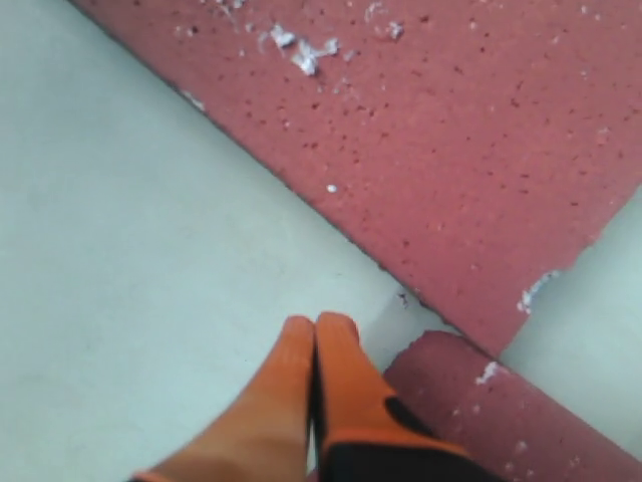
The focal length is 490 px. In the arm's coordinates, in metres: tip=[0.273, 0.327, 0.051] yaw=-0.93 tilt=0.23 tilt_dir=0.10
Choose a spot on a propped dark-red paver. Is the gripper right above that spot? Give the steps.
Propped dark-red paver: at (464, 136)
Spot straight below the gripper: (294, 277)
Gap right in the image ≈ 0.044 m
Gap up in the image ≈ 0.052 m
Image right, in the arm's axes = (cos(yaw), sin(yaw)) = (cos(-0.93), sin(-0.93)) = (0.598, -0.802)
Image up, in the arm's axes = (-sin(yaw), cos(yaw)) = (0.802, 0.598)
Move = gap right * image right + gap up * image up = 0.044 * (0.598, -0.802) + 0.052 * (0.802, 0.598) = (0.068, -0.004) m
Goal = tip + move = (0.273, 0.327) + (0.068, -0.004) = (0.341, 0.323) m
Distance to move = sqrt(0.068^2 + (-0.004)^2) = 0.068 m
Lined up (within 0.02 m)? 0.068 >= 0.02, so no
